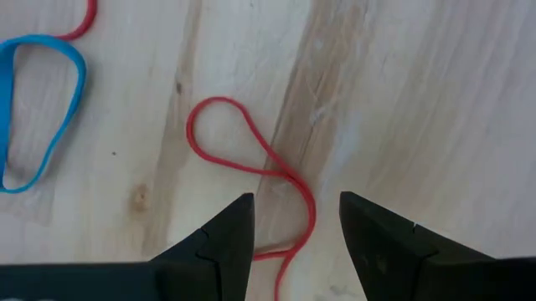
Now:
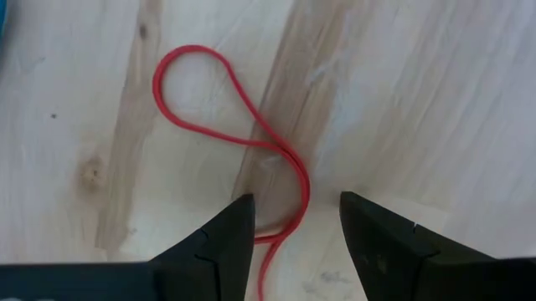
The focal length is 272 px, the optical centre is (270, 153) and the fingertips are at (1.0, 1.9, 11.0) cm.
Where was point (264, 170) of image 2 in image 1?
[276, 194]
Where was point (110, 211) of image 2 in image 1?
[153, 227]
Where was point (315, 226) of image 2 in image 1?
[323, 242]
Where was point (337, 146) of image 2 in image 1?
[337, 174]
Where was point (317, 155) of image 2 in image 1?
[321, 181]
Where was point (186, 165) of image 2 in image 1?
[212, 190]
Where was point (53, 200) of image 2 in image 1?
[111, 218]
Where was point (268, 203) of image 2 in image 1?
[280, 222]
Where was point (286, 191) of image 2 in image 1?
[295, 212]
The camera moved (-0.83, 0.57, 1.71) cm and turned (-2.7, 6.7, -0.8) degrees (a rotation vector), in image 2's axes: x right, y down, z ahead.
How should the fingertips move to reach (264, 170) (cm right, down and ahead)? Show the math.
In image 1: (276, 194)
Lens distortion: small
With the camera's turn undone = (276, 194) rotated by (2.7, -6.7, 0.8) degrees = (244, 181)
Parallax in x = 244 - 264 = -20 px
Pixels from centre = 244 - 270 = -26 px
Depth = (focal length * move right - pixels from centre * move ahead) / parallax = (272 * (-0.83) - (-26) * 1.71) / (-20) = (-225.76 - (-44.46)) / (-20) = -181.3 / (-20) = 9.1 cm
Right of the camera = (x - centre x) * depth / focal length = (264 - 270) * 9.1 / 272 = -0.2 cm
Down from the camera = (y - centre y) * depth / focal length = (170 - 153) * 9.1 / 272 = 0.6 cm
From the fingertips = (right, down, depth) - fingertips = (-0.2, 0.6, 9.1) - (1.0, 1.9, 11.0) = (-1.2, -1.3, -1.9) cm
Would the fingertips close on that exact spot? no
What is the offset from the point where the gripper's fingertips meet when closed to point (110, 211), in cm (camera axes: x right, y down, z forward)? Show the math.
In image 1: (153, 227)
Lens distortion: small
With the camera's turn undone = (153, 227) rotated by (2.7, -6.7, 0.8) degrees = (114, 215)
Parallax in x = 114 - 110 = 4 px, too small to triangulate
Estimated depth: about 9.3 cm
Right of the camera = (x - centre x) * depth / focal length = (110 - 270) * 9.3 / 272 = -5.5 cm
Down from the camera = (y - centre y) * depth / focal length = (211 - 153) * 9.3 / 272 = 2.0 cm
From the fingertips = (right, down, depth) - fingertips = (-5.5, 2.0, 9.3) - (1.0, 1.9, 11.0) = (-6.5, 0.1, -1.7) cm
Would the fingertips close on that exact spot? no
